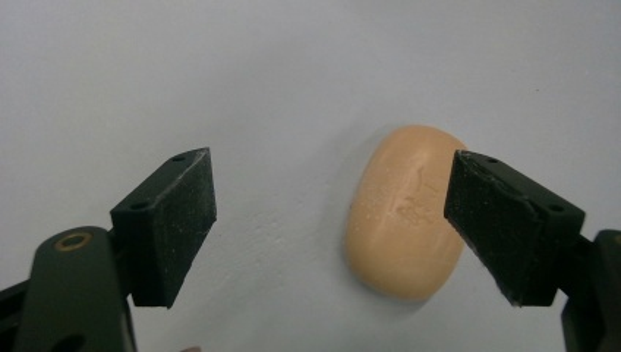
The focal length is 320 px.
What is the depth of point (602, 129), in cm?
19.9
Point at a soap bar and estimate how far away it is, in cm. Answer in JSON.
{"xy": [404, 244], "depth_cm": 14.8}
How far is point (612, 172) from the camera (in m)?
0.190
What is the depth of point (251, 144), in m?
0.191
